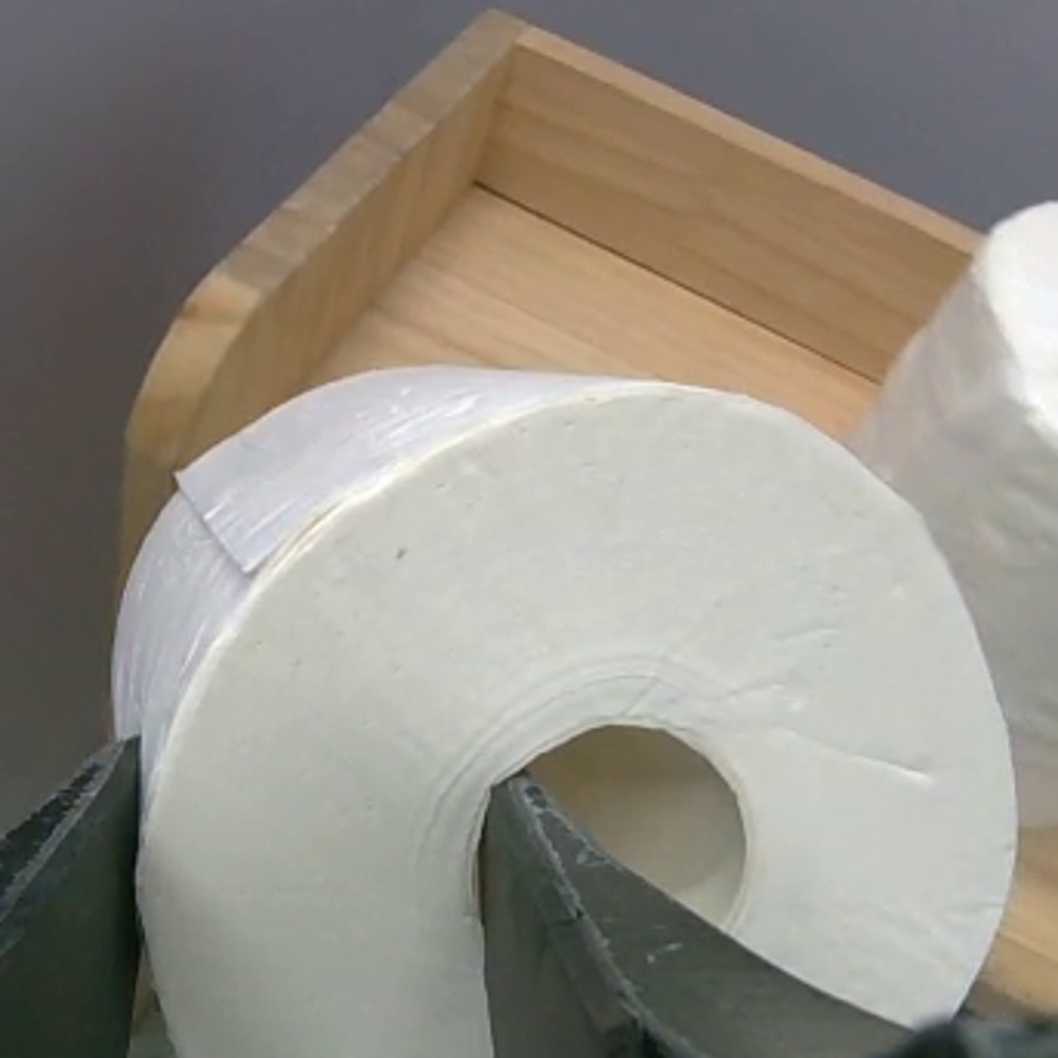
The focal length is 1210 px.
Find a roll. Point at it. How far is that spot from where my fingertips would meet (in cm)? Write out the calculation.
Where the fingertips would meet: at (324, 781), depth ≈ 14.9 cm
Roll: at (442, 581), depth ≈ 12.6 cm
Forward = object depth − fingertip depth = 12.6 − 14.9 = -2.3 cm
Right of the fingertips ≈ 1.3 cm
Down from the fingertips ≈ -2.3 cm
Straight-line distance = √(forward² + right² + down²) = √((-2.3)² + 1.3² + (-2.3)²) = 3.5 cm
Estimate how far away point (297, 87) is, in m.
0.473
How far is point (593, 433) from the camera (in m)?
0.126
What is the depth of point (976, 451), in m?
0.238
